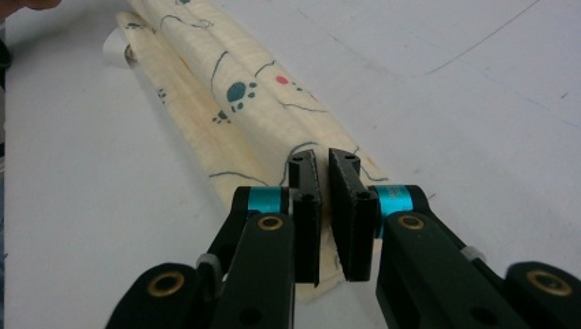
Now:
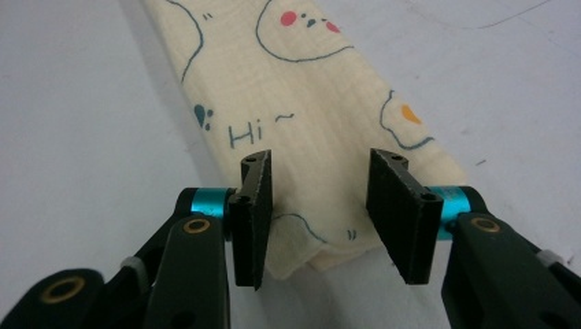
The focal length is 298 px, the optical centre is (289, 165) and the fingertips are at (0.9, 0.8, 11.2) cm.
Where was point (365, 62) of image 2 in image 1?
[333, 121]
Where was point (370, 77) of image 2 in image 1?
[338, 133]
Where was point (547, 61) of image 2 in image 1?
[485, 96]
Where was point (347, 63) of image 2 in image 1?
[320, 122]
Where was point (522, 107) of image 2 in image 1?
[465, 142]
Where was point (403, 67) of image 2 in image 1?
[363, 120]
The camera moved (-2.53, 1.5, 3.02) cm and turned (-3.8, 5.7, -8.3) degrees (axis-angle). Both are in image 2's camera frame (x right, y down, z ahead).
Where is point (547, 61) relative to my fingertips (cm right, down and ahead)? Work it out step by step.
In image 1: (485, 96)
Lens distortion: small
With the camera's turn undone = (485, 96) rotated by (3.8, -5.7, 8.3) degrees = (456, 105)
Parallax in x = 456 - 547 = -91 px
Pixels from centre = 456 - 289 = 167 px
Depth = (focal length × move right - pixels from centre × move ahead) / parallax = (298 × (-2.53) - 167 × 3.02) / (-91) = (-753.94 - 504.34) / (-91) = -1258.28 / (-91) = 13.8 cm
Right of the camera ≈ 12.1 cm
Down from the camera ≈ -4.9 cm
From the fingertips = (right, down, depth) - fingertips = (12.1, -4.9, 13.8) - (0.9, 0.8, 11.2) = (11.2, -5.7, 2.6) cm
Between the fingers? no
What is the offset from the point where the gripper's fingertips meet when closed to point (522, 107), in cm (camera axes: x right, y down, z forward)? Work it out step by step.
In image 1: (465, 142)
Lens distortion: small
With the camera's turn undone = (465, 142) rotated by (3.8, -5.7, 8.3) degrees = (431, 146)
Parallax in x = 431 - 522 = -91 px
Pixels from centre = 431 - 289 = 142 px
Depth = (focal length × move right - pixels from centre × move ahead) / parallax = (298 × (-2.53) - 142 × 3.02) / (-91) = (-753.94 - 428.84) / (-91) = -1182.78 / (-91) = 13.0 cm
Right of the camera = (x - centre x) × depth / focal length = (522 - 289) × 13.0 / 298 = 10.2 cm
Down from the camera = (y - centre y) × depth / focal length = (107 - 165) × 13.0 / 298 = -2.5 cm
From the fingertips = (right, down, depth) - fingertips = (10.2, -2.5, 13.0) - (0.9, 0.8, 11.2) = (9.3, -3.3, 1.8) cm
Between the fingers? no
